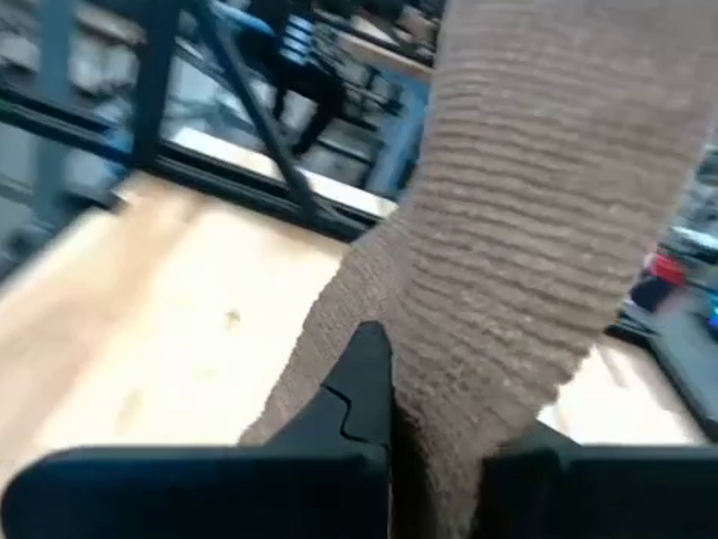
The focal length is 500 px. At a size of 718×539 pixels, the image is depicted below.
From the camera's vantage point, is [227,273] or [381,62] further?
[381,62]

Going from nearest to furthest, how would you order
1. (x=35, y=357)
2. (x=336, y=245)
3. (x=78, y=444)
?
(x=78, y=444)
(x=35, y=357)
(x=336, y=245)

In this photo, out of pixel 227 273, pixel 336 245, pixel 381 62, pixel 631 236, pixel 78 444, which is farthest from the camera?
pixel 381 62

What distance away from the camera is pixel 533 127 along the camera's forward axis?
3.04 inches

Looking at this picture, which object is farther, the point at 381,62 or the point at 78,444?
the point at 381,62

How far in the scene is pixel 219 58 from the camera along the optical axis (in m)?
0.546

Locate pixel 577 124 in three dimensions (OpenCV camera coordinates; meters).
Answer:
(0.032, -0.021, 0.074)

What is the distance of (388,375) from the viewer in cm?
7.8

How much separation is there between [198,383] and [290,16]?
192.0 centimetres

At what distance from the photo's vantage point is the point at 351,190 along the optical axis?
78.3 centimetres

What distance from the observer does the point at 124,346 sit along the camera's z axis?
15.09 inches

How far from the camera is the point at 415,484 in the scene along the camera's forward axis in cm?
7.7

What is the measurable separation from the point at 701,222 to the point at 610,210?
448.5cm

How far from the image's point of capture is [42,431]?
0.305m

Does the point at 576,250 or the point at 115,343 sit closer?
the point at 576,250

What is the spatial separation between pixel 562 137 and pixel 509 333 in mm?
30

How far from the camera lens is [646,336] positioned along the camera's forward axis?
703mm

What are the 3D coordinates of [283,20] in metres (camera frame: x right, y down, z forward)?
(-0.303, -1.003, 1.971)

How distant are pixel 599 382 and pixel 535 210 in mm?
594

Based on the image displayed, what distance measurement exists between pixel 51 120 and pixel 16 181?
1.327 m

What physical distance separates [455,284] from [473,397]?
0.019m

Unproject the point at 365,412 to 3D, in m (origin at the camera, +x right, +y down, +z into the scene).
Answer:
(0.001, 0.019, 0.067)

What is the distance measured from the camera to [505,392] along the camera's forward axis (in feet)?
0.239
